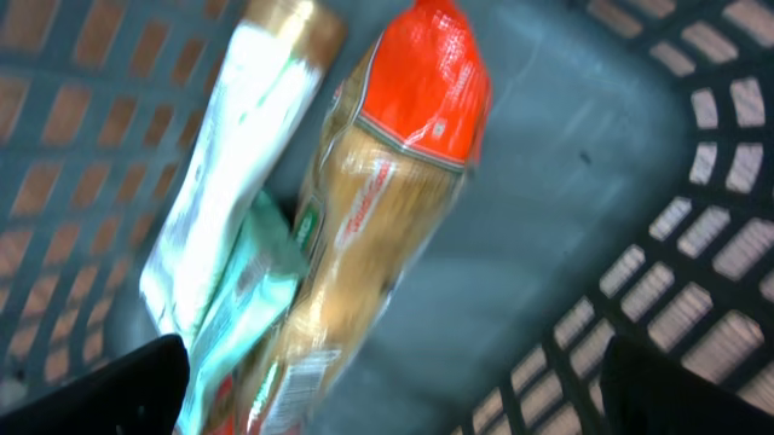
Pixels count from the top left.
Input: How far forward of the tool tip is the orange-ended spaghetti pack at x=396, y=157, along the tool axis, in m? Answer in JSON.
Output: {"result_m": 0.103}
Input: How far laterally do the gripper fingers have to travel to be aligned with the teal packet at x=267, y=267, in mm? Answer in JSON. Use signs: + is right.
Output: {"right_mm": -62}
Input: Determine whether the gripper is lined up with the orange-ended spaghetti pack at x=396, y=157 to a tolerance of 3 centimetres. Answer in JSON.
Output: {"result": true}
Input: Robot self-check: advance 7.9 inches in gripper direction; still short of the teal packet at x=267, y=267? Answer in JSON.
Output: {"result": false}
